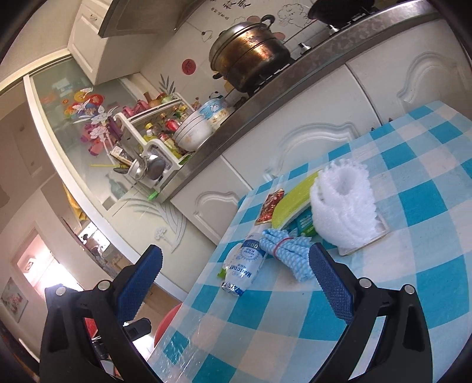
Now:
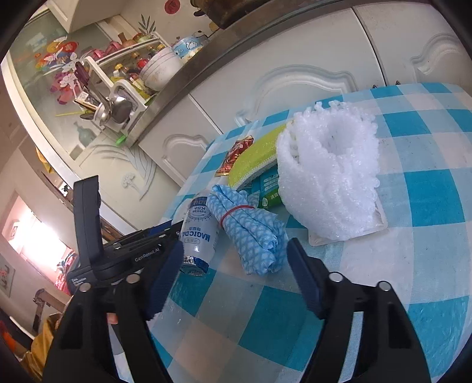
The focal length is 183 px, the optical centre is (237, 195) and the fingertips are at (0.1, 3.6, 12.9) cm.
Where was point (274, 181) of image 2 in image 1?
[308, 220]
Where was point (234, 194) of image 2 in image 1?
[279, 232]
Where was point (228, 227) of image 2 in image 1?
[280, 254]
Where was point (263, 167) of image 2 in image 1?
[299, 211]
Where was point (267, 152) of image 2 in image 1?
[301, 199]
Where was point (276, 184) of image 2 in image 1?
[310, 221]
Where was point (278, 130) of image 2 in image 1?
[307, 183]
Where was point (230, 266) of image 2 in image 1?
[283, 284]
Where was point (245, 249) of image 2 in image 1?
[295, 263]
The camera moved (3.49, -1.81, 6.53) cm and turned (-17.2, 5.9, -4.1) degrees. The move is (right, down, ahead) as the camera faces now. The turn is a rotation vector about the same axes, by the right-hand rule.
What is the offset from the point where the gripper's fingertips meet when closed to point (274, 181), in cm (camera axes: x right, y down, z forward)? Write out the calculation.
Match in image 1: (308, 220)
Lens distortion: too large to triangulate
Estimated depth: about 18.7 cm
Right of the camera = (x - centre x) * depth / focal length = (274 - 237) * 18.7 / 183 = 3.8 cm
Down from the camera = (y - centre y) * depth / focal length = (181 - 195) * 18.7 / 183 = -1.4 cm
From the fingertips = (right, down, depth) - fingertips = (3.8, -1.4, 18.7) - (0.1, 3.6, 12.9) = (3.7, -5.0, 5.8) cm
Would closing now pinch that exact spot? no
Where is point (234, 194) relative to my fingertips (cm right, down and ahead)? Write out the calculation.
Match in image 1: (279, 232)
Lens distortion: too large to triangulate
Estimated depth: about 17.2 cm
Right of the camera = (x - centre x) * depth / focal length = (234 - 237) * 17.2 / 183 = -0.3 cm
Down from the camera = (y - centre y) * depth / focal length = (194 - 195) * 17.2 / 183 = -0.1 cm
From the fingertips = (right, down, depth) - fingertips = (-0.3, -0.1, 17.2) - (0.1, 3.6, 12.9) = (-0.4, -3.7, 4.3) cm
Would closing now pinch that exact spot? no
